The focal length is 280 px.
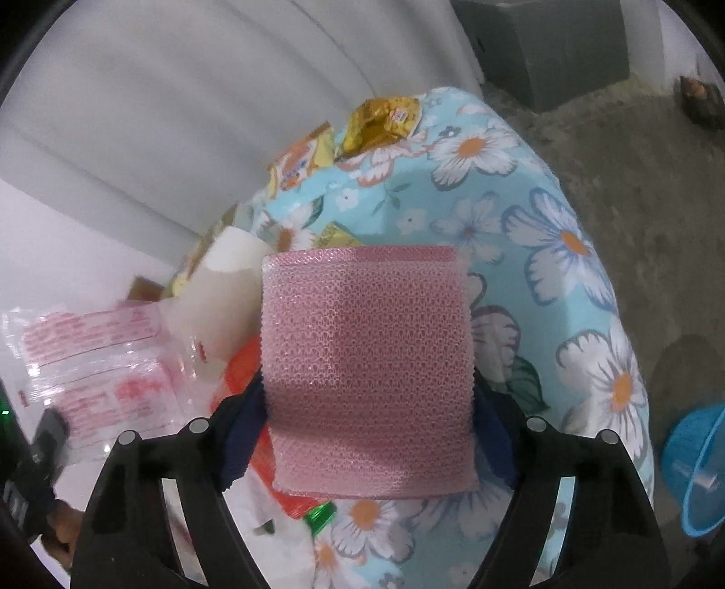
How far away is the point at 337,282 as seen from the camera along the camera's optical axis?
92mm

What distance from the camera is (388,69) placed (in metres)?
0.666

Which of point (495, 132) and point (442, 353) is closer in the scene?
point (442, 353)

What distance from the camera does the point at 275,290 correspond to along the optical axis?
0.096 meters

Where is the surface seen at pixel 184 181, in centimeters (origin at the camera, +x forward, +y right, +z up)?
(78.9, -68.2, 42.7)

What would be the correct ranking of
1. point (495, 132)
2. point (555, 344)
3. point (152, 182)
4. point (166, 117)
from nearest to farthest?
1. point (555, 344)
2. point (495, 132)
3. point (166, 117)
4. point (152, 182)

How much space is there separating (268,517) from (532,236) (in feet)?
0.592

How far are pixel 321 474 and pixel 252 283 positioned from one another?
0.121 m

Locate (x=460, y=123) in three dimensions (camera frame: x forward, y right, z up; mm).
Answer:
(119, 47, 91)

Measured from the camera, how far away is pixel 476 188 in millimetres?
101

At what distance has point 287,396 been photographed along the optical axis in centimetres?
8.8

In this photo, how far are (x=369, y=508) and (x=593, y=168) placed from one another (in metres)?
0.787

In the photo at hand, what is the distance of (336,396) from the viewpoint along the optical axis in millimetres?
86

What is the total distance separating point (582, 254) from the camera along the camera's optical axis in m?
0.075

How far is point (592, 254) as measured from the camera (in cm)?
7.4

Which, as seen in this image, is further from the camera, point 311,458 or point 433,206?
point 433,206
